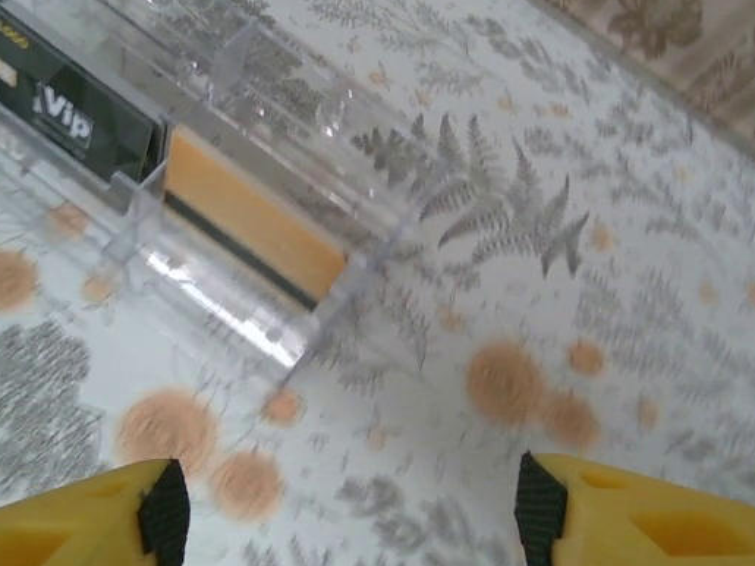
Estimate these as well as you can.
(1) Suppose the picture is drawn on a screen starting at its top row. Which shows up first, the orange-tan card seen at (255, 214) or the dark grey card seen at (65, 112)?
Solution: the dark grey card
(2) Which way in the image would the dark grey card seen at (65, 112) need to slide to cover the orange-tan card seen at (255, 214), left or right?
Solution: right
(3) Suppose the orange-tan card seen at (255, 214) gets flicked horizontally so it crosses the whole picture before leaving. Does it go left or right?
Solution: right
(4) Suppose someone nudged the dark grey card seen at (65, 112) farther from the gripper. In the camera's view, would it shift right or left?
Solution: left
